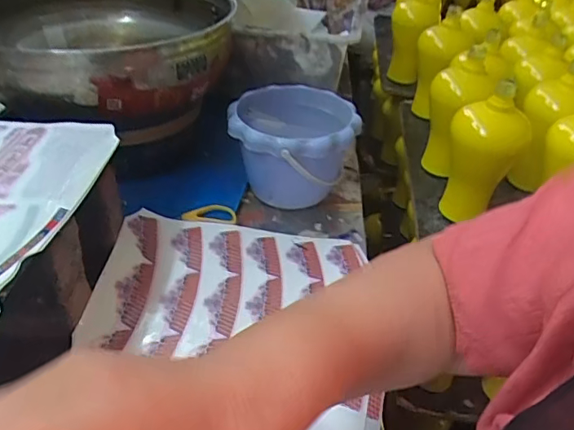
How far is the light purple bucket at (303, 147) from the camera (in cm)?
62.7
